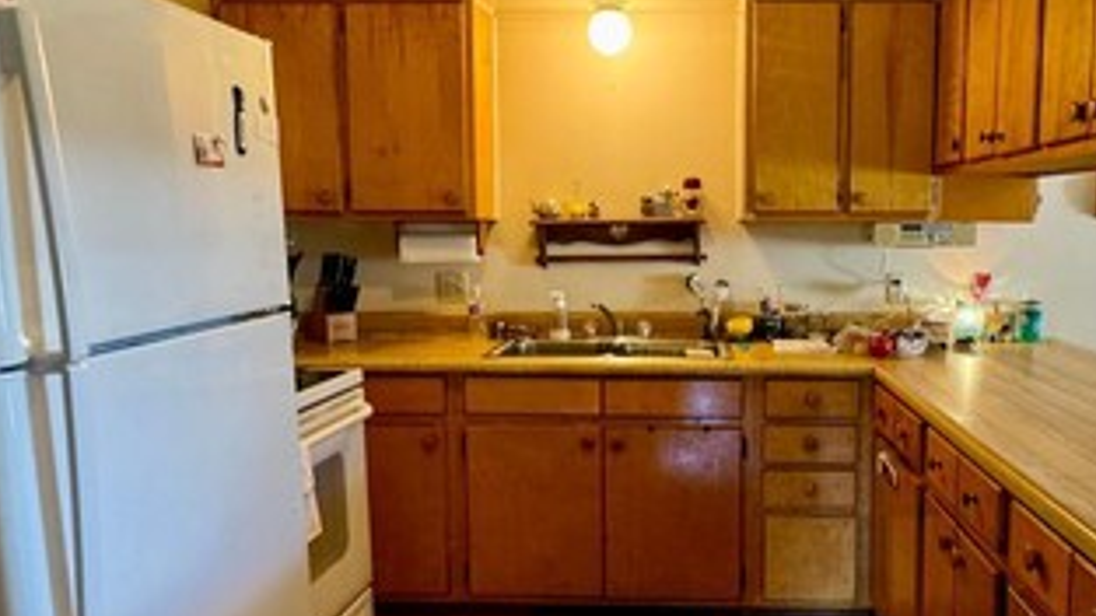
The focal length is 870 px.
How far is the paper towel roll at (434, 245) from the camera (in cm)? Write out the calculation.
Edges: (397, 245), (480, 245)
Physical size ≈ 32.9 cm
Size in the image = 480 - 397 = 83 px
Depth = focal length * physical size / size in the image = 870 * 32.9 / 83 = 344.9 cm
